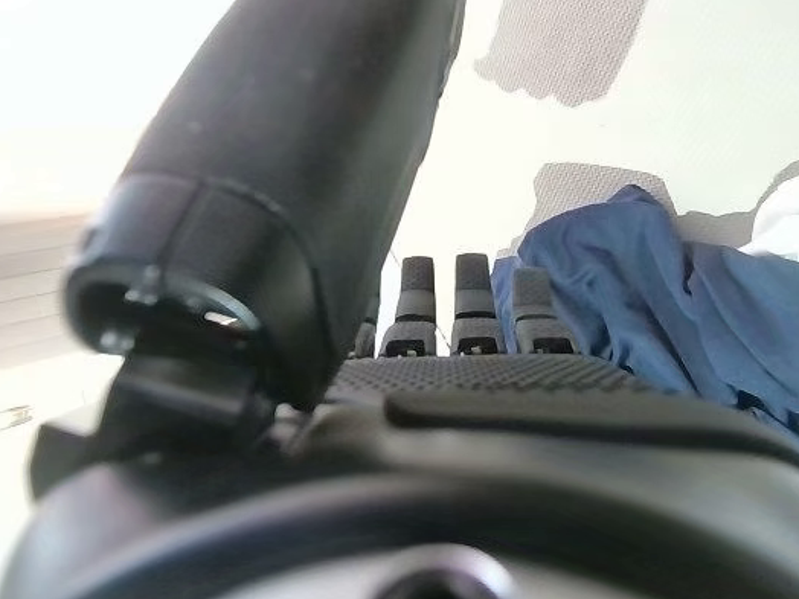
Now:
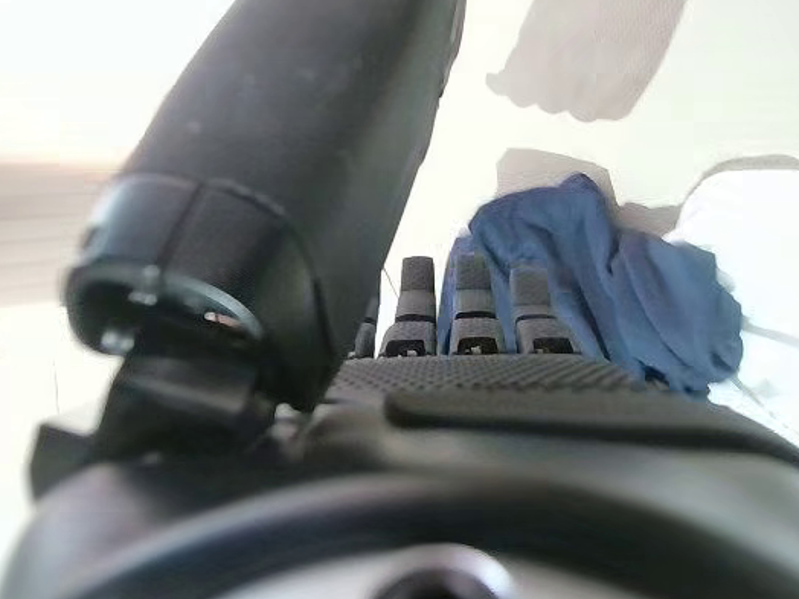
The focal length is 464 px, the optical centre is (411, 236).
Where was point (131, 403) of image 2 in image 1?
on the gripper
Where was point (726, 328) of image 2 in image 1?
out of view
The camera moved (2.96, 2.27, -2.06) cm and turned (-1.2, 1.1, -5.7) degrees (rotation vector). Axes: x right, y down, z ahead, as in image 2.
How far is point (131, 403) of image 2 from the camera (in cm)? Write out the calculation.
Match in image 1: it moves with the camera, so can't triangulate
Depth ≈ 6.0 cm
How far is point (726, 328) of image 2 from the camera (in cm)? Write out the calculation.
Match in image 1: out of view, so can't triangulate
Depth ≈ 29.9 cm
